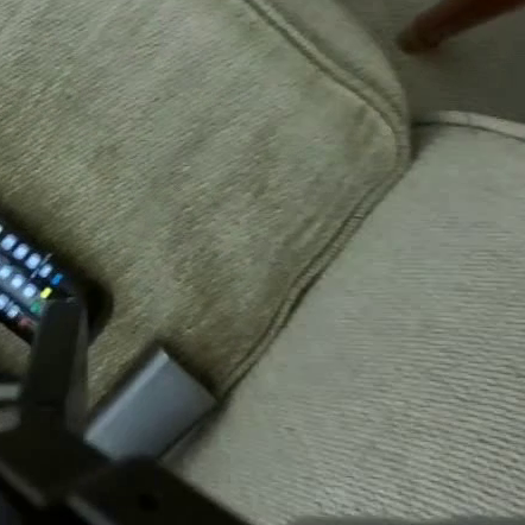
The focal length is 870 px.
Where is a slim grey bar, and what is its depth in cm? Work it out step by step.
Pixel: (155, 403)
Edges: (117, 386), (178, 443)
Size in the image = sqrt((178 - 117)**2 + (443 - 386)**2) = 83 px
Physical size ~ 5.1 cm
Depth = focal length * physical size / size in the image = 870 * 5.1 / 83 = 53.5 cm
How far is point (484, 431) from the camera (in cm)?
31.8
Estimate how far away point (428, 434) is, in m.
0.335
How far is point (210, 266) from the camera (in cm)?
49.5
